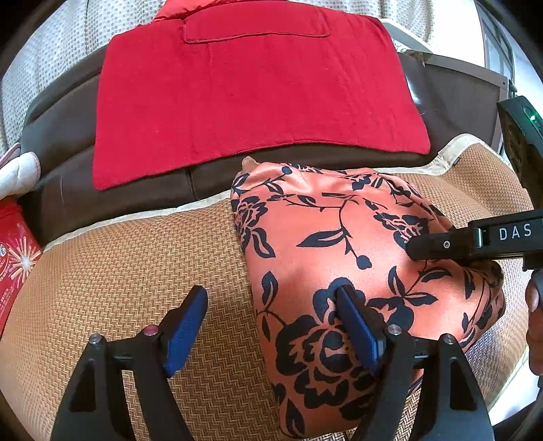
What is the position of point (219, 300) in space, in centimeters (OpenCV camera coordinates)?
(-5.0, 6.8, 19.2)

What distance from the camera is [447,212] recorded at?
27.0cm

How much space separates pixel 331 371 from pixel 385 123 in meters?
0.54

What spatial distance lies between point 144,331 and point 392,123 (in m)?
0.60

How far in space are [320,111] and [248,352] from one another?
0.45m

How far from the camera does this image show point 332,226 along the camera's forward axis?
0.15 metres

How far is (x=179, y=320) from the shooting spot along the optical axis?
83 millimetres

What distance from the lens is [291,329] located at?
0.355 feet

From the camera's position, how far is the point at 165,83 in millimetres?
323

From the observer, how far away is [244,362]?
0.470 feet

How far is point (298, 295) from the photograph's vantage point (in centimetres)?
12.1

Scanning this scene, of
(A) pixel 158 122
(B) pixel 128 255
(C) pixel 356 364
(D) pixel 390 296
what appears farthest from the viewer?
(A) pixel 158 122

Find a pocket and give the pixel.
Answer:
[257, 23]

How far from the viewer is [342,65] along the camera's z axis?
0.38m

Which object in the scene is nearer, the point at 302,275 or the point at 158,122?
the point at 302,275

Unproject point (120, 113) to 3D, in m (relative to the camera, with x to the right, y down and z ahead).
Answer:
(-0.327, -0.258, 0.310)

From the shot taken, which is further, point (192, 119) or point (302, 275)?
point (192, 119)

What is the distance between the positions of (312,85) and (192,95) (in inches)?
10.19

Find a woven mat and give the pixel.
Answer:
[136, 271]
